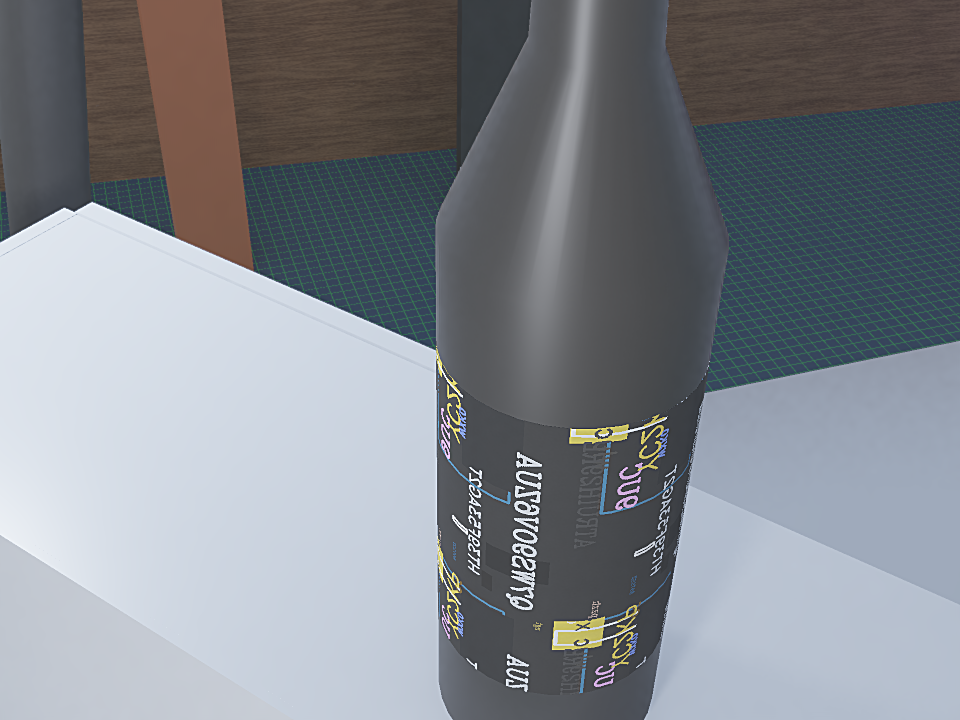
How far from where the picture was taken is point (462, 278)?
0.974 feet

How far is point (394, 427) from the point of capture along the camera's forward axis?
0.532 m

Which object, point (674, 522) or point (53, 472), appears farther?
point (53, 472)

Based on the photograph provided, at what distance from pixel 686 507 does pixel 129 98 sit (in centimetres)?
310.1

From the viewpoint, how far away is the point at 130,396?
0.545 meters

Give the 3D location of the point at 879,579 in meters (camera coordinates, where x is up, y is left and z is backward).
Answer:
(-0.085, -0.154, -0.467)

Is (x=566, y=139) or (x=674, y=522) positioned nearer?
(x=566, y=139)

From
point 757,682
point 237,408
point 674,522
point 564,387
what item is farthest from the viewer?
point 237,408

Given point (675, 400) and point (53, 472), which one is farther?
point (53, 472)

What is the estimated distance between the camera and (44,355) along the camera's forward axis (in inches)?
22.34

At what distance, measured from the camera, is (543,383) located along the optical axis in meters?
0.299

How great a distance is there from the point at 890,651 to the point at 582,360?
22.0 centimetres

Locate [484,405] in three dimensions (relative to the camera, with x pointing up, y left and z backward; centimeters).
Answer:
(-1.2, -0.1, -31.4)

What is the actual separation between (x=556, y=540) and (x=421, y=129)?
3.323 meters

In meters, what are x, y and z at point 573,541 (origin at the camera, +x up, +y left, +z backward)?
(-0.050, -0.026, -0.332)

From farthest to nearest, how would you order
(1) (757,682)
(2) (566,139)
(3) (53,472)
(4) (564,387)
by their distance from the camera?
(3) (53,472) > (1) (757,682) > (4) (564,387) > (2) (566,139)

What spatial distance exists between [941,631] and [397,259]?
276.1 cm

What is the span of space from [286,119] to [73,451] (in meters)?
3.048

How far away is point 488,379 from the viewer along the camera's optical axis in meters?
0.308

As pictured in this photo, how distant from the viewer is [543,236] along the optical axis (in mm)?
282

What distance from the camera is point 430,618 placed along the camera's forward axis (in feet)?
1.471

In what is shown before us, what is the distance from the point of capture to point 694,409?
0.326m

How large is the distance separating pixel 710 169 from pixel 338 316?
122.16 inches
